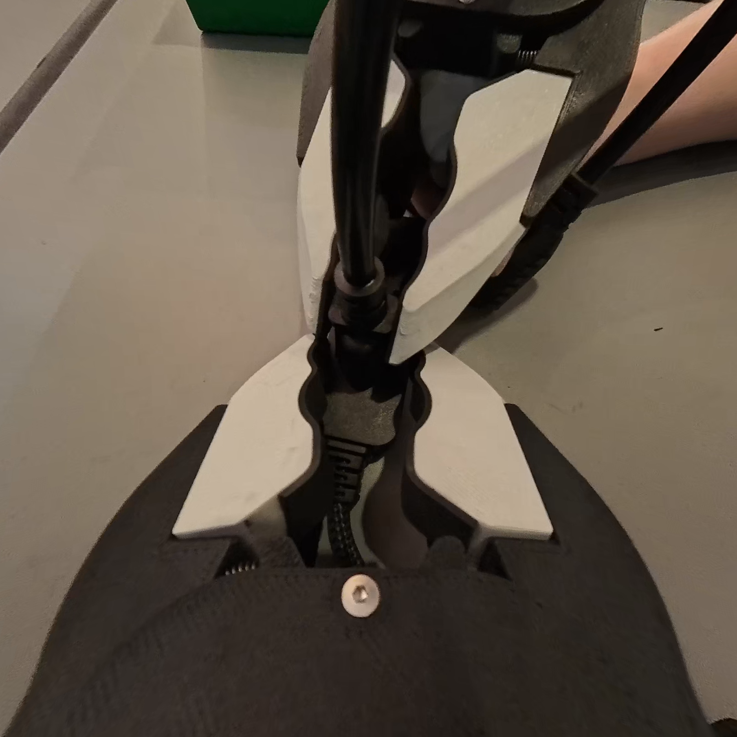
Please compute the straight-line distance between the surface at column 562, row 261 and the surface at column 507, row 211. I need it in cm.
12.0 cm

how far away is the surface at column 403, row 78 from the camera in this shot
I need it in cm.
9.9 cm

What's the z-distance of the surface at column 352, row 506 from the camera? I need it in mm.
132 mm

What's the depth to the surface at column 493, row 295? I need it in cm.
16.2 cm

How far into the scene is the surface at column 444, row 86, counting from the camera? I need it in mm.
114 mm

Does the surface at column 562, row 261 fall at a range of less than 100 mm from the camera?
no

